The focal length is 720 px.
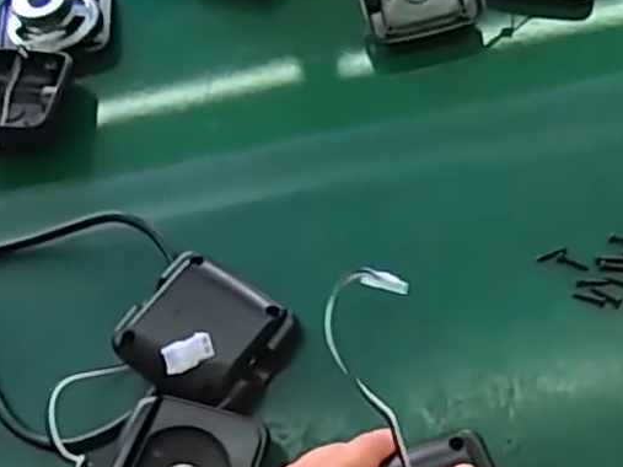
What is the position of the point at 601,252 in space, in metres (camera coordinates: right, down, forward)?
(0.150, 0.009, 0.359)

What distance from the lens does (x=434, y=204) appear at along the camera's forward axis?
0.430m

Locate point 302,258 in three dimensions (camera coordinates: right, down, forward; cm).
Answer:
(-0.3, 1.5, 41.0)

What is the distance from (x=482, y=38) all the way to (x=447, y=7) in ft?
0.102

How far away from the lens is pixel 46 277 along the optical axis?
44.7 cm

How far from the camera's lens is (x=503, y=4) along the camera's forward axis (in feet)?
1.562

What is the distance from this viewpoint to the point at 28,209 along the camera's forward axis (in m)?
0.482

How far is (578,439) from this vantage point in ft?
1.020

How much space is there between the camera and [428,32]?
46.4 centimetres

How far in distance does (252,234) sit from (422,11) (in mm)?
183

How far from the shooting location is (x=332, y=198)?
0.427 m

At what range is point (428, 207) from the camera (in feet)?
1.410

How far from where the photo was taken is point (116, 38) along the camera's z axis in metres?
0.510

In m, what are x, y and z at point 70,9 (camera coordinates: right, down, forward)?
(-0.145, -0.136, 0.505)
